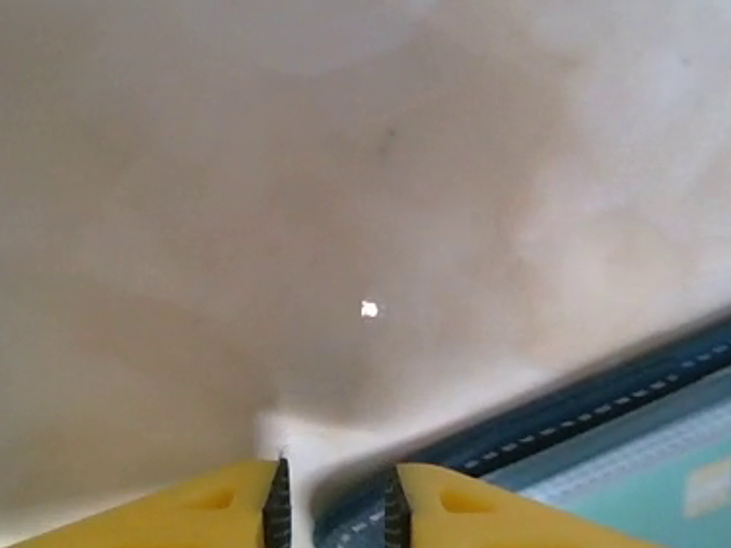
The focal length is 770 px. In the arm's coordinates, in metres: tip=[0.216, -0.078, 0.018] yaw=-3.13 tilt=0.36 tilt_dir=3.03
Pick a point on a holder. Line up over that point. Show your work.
Holder: pixel (599, 399)
Spot straight below the gripper: (315, 448)
Offset right in the image ≈ 0.042 m
Offset up in the image ≈ 0.000 m
Image right, in the arm's axes = (cos(yaw), sin(yaw)) = (cos(-3.13), sin(-3.13)) = (-1.000, -0.012)
Image up, in the arm's axes = (-sin(yaw), cos(yaw)) = (0.012, -1.000)
Move = offset right · image right + offset up · image up = 0.042 · (-1.000, -0.012) + 0.000 · (0.012, -1.000) = (-0.042, -0.001) m
Goal = tip + move = (0.216, -0.078) + (-0.042, -0.001) = (0.174, -0.079) m
Distance to move = √((-0.042)² + (-0.001)²) = 0.042 m
Lined up to begin with (within 0.02 m)? 0.042 ≥ 0.02, so no
